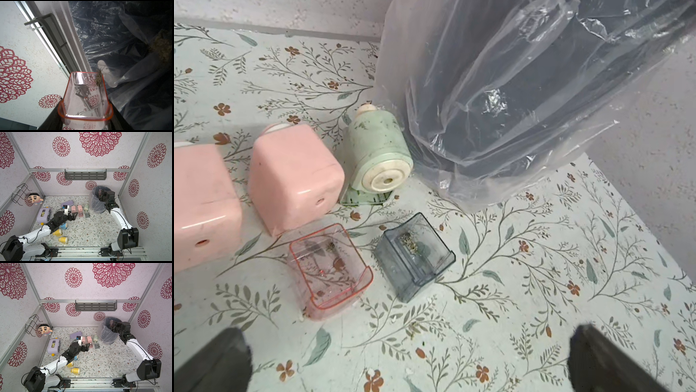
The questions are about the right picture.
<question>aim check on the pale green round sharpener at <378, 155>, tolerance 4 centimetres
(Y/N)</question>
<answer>N.</answer>
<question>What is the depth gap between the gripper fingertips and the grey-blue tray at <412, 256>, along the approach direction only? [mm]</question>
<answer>188</answer>
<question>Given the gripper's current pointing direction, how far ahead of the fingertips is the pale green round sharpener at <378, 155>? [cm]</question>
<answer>20.4</answer>
